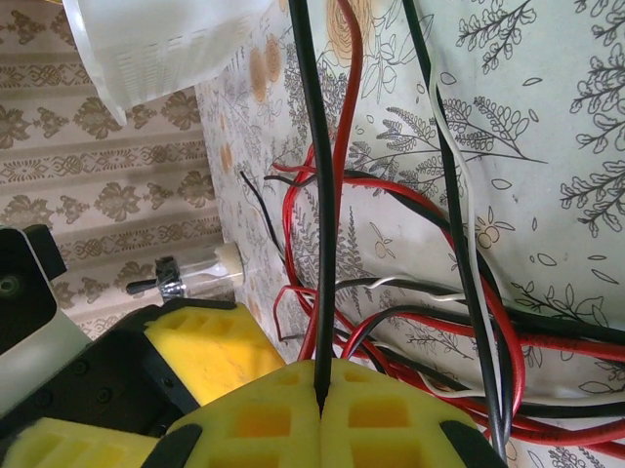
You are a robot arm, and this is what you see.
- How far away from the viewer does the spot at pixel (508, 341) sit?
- about 10.6 centimeters
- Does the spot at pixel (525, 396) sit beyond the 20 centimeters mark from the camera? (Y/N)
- N
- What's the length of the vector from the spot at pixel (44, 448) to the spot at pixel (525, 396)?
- about 14.2 centimeters
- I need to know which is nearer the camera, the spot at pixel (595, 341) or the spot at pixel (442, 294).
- the spot at pixel (595, 341)
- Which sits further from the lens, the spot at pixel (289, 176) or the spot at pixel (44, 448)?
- the spot at pixel (289, 176)
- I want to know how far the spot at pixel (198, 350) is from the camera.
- about 14.6 centimeters
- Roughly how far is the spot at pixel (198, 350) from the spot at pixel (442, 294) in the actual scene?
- about 9.4 centimeters
